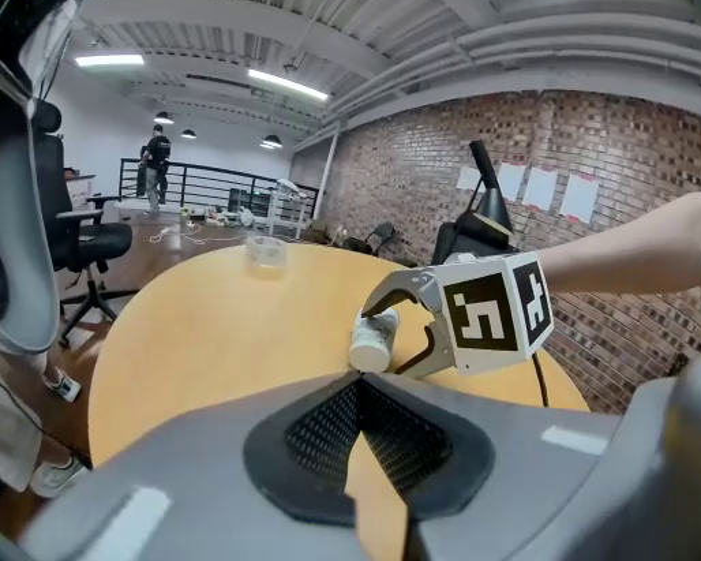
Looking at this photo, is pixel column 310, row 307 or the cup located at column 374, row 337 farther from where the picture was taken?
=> Pixel column 310, row 307
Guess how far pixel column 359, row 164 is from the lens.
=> 333.6 centimeters
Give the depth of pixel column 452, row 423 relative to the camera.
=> 6.1 centimeters
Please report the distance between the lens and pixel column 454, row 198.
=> 176.4 centimeters
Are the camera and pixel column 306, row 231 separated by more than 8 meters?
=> No
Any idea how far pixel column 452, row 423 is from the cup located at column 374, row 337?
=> 21.2 centimeters
